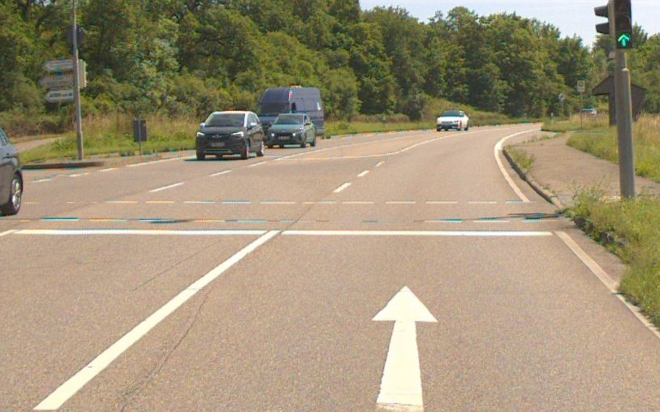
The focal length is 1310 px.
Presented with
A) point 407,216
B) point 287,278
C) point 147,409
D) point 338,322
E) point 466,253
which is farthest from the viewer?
point 407,216

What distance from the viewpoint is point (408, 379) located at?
7.66 metres

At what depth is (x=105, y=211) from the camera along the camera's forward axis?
21.1 metres

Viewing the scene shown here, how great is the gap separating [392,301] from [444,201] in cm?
1198

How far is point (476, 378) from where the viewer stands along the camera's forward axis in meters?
7.72

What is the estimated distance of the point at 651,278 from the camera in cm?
1088

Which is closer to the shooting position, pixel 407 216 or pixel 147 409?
pixel 147 409

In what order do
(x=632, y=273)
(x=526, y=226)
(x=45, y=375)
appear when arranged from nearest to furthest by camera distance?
(x=45, y=375) → (x=632, y=273) → (x=526, y=226)

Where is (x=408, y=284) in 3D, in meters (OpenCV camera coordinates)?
(0.71, 0.67, 11.84)

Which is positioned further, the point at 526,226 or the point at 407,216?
the point at 407,216

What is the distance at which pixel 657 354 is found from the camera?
842 cm

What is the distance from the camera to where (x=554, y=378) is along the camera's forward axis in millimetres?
7759

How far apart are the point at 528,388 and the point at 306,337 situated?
218cm

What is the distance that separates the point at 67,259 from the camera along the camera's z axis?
1394 centimetres

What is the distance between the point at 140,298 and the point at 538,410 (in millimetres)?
4911

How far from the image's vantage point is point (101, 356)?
845 cm

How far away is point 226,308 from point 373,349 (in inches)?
81.4

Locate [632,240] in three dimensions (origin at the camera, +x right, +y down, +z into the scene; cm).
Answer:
(316, 34, 1353)

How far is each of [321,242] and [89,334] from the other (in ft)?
21.3

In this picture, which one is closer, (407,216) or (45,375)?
(45,375)

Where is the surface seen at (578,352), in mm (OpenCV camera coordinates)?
(1612, 905, 8490)

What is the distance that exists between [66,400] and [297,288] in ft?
15.3

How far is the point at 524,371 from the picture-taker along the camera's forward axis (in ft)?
25.7
